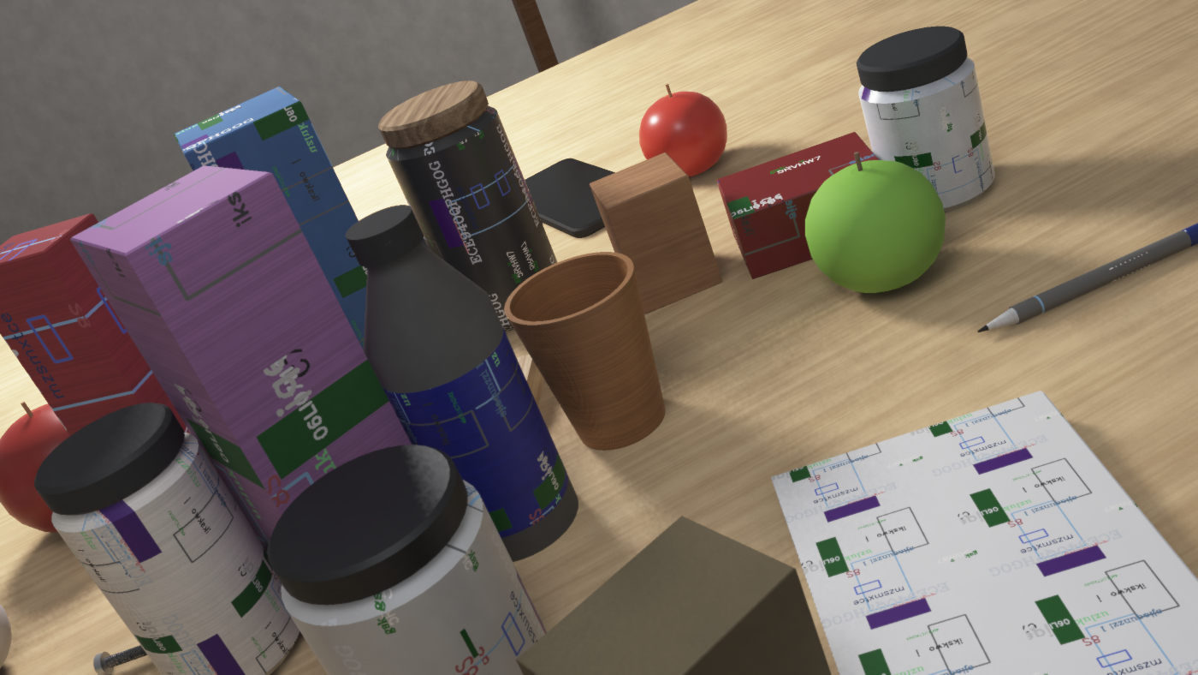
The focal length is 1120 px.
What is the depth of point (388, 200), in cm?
106.7
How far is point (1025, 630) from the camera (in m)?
0.375
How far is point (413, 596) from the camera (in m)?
0.397
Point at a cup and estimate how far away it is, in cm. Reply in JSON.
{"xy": [592, 346], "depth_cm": 53.8}
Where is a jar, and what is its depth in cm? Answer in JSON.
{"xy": [168, 545], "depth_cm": 46.8}
